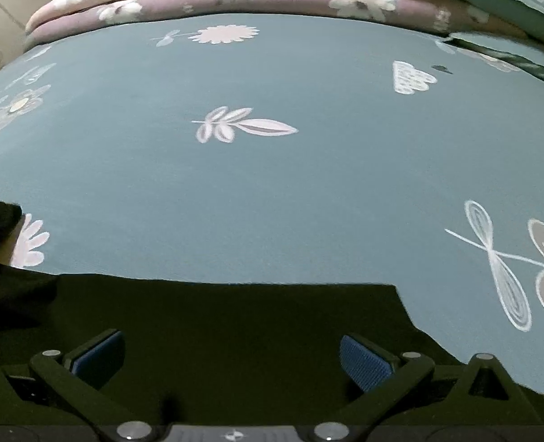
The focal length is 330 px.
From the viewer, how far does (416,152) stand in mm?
328

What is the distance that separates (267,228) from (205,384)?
132 millimetres

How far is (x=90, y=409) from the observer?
54mm

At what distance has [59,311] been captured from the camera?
20.6cm

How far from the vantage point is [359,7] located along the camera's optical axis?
2.293 feet

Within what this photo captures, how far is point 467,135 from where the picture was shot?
13.95 inches

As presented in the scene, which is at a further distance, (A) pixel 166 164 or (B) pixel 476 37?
(B) pixel 476 37

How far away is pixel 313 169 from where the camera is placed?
311 millimetres

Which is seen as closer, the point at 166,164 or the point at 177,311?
the point at 177,311

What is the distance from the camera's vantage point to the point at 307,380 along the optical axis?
0.171 metres

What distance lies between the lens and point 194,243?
0.259m

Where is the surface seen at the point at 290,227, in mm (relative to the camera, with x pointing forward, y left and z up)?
(265, -15, -5)

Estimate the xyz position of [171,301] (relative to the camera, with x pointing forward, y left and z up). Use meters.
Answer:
(0.206, 0.065, -0.052)

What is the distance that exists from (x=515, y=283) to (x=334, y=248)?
16.1 cm

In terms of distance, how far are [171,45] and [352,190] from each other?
1.813 feet

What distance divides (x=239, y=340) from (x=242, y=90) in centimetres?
35.1

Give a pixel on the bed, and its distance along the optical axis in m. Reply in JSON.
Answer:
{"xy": [245, 181], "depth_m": 0.304}

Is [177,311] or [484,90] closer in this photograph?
[177,311]
